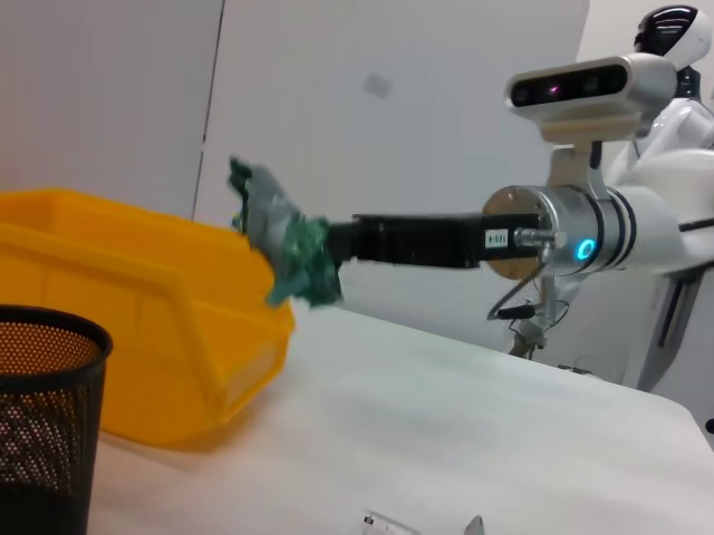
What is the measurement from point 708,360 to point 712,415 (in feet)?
0.558

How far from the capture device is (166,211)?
0.799 m

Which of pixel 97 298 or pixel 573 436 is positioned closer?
pixel 97 298

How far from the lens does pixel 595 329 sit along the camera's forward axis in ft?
7.985

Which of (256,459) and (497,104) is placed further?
(497,104)

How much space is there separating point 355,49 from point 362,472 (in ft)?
1.676

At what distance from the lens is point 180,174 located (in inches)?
31.77

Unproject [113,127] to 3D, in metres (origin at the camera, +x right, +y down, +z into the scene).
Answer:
(-0.226, -0.137, 0.656)

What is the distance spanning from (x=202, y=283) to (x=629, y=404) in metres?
0.450

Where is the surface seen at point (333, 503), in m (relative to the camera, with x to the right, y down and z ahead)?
(-0.010, 0.142, 0.415)

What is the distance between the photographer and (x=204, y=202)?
861 mm

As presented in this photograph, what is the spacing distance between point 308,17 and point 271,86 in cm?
8.9

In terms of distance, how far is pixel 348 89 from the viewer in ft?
2.618

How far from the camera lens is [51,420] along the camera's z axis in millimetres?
281

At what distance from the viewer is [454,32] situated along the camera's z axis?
76.3cm

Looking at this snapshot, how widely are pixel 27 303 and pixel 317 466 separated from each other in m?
0.211

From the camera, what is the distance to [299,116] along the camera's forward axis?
81.6 cm

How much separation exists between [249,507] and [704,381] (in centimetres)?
193.7

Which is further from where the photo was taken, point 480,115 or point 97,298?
point 480,115

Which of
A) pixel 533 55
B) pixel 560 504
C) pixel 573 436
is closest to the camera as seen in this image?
pixel 560 504

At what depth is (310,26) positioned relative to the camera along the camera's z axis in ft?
2.594

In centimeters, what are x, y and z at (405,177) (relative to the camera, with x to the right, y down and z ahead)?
(6.7, -11.1, 80.8)

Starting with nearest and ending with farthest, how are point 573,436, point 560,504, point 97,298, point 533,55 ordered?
1. point 97,298
2. point 560,504
3. point 573,436
4. point 533,55
